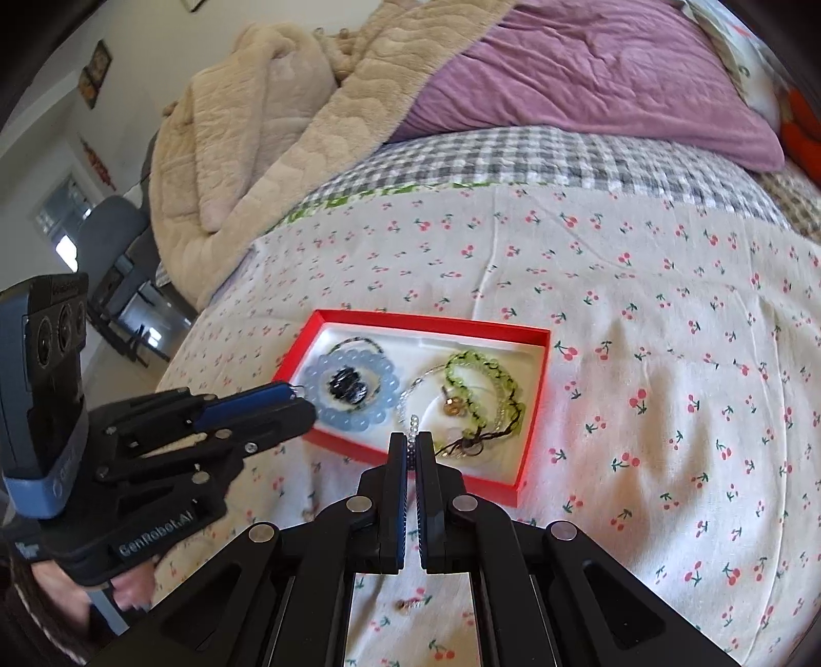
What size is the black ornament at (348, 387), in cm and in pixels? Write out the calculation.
Physical span ≈ 2.6 cm
Edge pixels: (335, 374), (362, 401)
Span in pixels = √((362 − 335)² + (401 − 374)²) = 38 px
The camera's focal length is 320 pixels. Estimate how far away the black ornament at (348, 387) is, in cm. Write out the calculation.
Depth = focal length × physical span / span in pixels = 320 × 2.6 / 38 = 21.9 cm
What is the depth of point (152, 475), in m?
0.084
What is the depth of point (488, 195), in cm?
29.0
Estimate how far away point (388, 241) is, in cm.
34.4
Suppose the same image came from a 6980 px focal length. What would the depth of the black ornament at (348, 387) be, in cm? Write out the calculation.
Depth = focal length × physical span / span in pixels = 6980 × 2.6 / 38 = 477.6 cm
